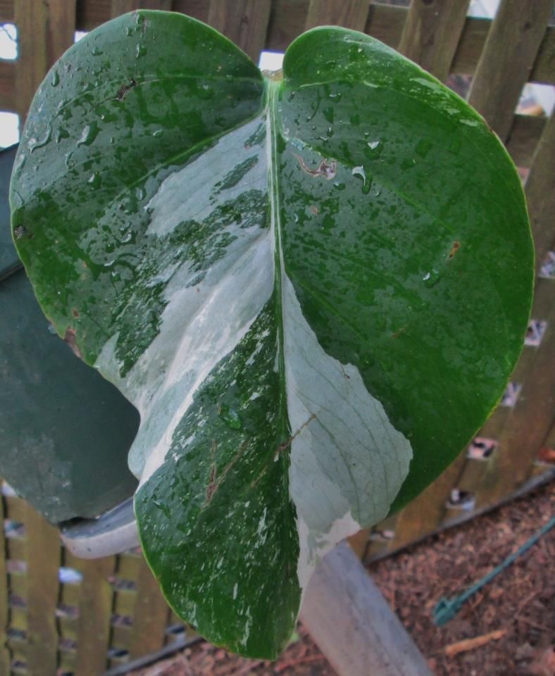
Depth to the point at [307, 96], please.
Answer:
Roughly 47.0 cm.
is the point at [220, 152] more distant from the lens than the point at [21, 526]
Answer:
No
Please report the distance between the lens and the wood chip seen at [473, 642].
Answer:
Close to 97.0 cm.
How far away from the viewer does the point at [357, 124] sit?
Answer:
Roughly 45.7 cm.
